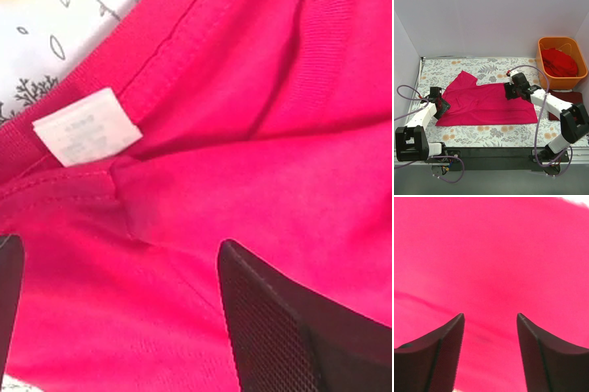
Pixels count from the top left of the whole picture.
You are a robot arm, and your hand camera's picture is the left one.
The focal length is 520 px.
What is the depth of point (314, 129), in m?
0.179
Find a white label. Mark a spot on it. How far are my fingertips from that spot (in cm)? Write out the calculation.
Where the fingertips would meet: at (115, 251), depth ≈ 14.9 cm
White label: at (87, 128), depth ≈ 16.2 cm
Forward = object depth − fingertip depth = 16.2 − 14.9 = 1.3 cm
Right of the fingertips ≈ -0.9 cm
Down from the fingertips ≈ -3.7 cm
Straight-line distance = √(forward² + right² + down²) = √(1.3² + (-0.9)² + (-3.7)²) = 4.0 cm
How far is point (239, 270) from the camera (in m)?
0.118
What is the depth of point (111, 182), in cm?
17.2
